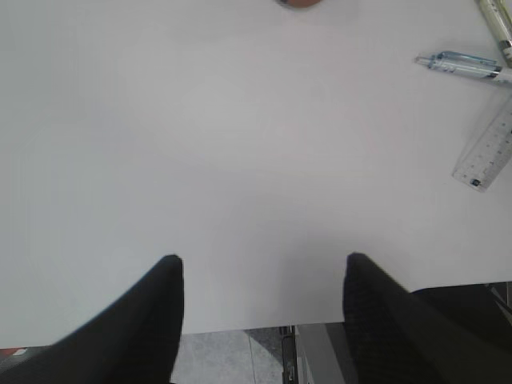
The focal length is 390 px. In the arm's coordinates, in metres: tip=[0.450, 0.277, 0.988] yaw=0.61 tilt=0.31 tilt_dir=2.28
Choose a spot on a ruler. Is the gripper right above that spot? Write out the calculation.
Ruler: at (481, 166)
Spot straight below the gripper: (268, 199)
Offset right in the picture ~ 0.178 m
Offset up in the picture ~ 0.032 m
Picture right, in the arm's axes = (cos(yaw), sin(yaw)) = (cos(0.61), sin(0.61)) = (0.820, 0.573)
Picture up, in the arm's axes = (-sin(yaw), cos(yaw)) = (-0.573, 0.820)
Move = offset right * picture right + offset up * picture up = 0.178 * (0.820, 0.573) + 0.032 * (-0.573, 0.820) = (0.128, 0.128) m
Goal = tip + move = (0.450, 0.277) + (0.128, 0.128) = (0.578, 0.405) m
Length of the move = sqrt(0.128**2 + 0.128**2) = 0.181 m
Lined up (within 0.02 m)? 0.181 >= 0.02, so no
